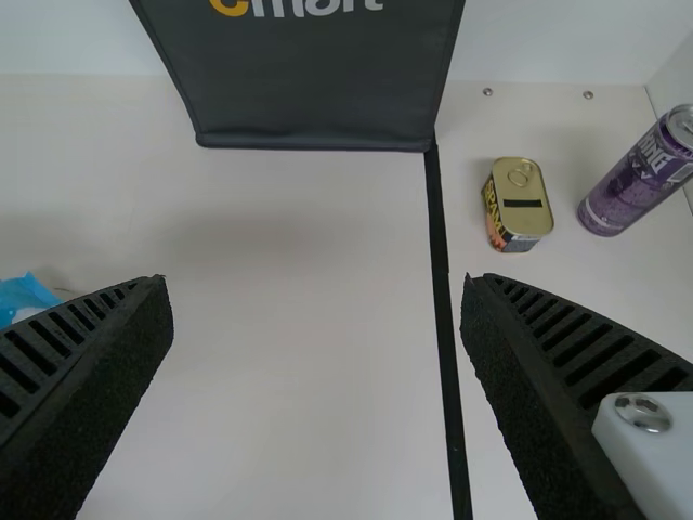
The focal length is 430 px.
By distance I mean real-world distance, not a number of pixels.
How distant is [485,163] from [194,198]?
0.361 m

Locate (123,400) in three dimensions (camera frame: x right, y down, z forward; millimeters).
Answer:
(-47, 30, 89)

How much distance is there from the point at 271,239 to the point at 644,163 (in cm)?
38.5

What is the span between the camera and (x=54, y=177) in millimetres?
517

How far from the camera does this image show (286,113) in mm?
493

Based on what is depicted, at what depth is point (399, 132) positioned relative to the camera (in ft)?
1.698

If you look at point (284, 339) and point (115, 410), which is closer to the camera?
point (115, 410)

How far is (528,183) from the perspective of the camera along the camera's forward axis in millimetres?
472

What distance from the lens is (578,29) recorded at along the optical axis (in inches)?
20.82

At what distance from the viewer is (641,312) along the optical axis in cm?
45.4

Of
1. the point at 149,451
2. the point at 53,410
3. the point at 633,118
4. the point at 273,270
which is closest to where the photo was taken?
the point at 53,410

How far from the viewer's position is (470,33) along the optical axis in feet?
1.756

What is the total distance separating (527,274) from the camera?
1.544 ft

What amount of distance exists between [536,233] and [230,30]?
1.198 ft

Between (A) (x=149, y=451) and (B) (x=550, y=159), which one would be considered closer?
(A) (x=149, y=451)

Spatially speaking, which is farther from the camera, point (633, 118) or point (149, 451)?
point (633, 118)

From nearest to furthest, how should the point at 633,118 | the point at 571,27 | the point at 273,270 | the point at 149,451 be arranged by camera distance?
the point at 149,451 → the point at 273,270 → the point at 571,27 → the point at 633,118

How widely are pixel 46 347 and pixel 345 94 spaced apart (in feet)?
1.432

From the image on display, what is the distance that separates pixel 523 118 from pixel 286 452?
502 mm

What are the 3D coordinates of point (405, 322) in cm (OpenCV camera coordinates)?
(6.1, 6.6, 44.5)

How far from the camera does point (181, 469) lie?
1.259ft

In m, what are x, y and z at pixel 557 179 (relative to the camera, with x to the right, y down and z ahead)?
(0.261, -0.100, 0.526)

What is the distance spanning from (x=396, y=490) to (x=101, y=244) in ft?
1.333
